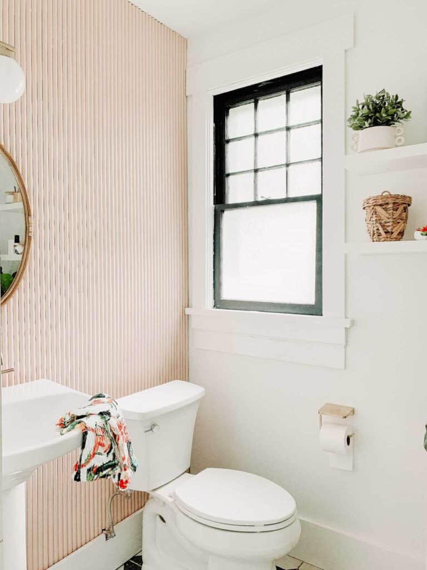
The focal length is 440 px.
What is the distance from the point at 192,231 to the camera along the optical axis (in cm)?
237

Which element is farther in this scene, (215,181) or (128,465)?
(215,181)

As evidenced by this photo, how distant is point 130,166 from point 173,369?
3.43ft

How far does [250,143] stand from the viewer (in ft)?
7.38

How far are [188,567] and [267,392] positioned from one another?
2.63ft

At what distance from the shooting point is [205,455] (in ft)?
7.68

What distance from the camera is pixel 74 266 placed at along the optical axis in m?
1.81

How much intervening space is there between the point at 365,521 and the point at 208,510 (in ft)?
2.36

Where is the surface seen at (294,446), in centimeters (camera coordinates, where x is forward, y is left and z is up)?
(204, -38, -74)

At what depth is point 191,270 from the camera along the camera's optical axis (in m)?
2.39

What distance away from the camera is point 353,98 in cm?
185

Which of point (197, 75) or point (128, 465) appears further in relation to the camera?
point (197, 75)

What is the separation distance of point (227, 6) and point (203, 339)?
162 cm

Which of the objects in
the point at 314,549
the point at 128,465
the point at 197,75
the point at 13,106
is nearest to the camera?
the point at 128,465

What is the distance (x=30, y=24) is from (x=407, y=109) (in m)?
1.46

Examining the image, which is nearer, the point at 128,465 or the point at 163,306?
the point at 128,465

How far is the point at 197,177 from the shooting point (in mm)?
2334

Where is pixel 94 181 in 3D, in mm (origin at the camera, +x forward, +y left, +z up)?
(1893, 511, 442)

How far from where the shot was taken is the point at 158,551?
6.25ft

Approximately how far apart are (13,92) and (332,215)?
1.29 meters

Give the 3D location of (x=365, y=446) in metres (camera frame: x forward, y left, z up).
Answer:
(1.85, -0.63, -0.67)

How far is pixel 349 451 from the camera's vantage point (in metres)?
1.84

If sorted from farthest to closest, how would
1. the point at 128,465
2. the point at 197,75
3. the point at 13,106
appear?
the point at 197,75
the point at 13,106
the point at 128,465
